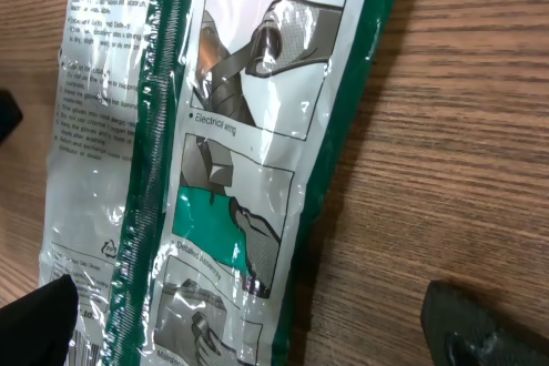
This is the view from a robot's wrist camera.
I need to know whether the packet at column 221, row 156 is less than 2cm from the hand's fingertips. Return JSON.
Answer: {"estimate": false}
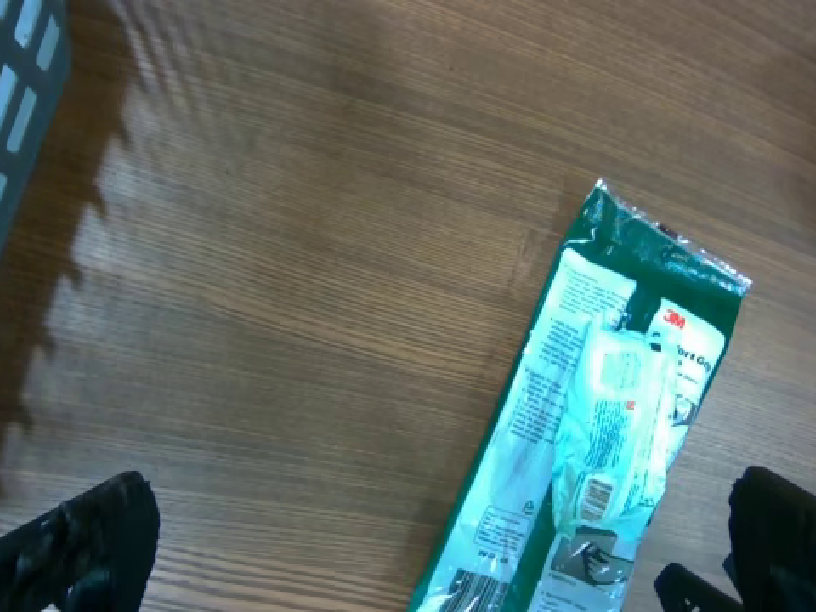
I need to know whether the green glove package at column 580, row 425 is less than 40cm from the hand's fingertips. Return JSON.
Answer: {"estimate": true}
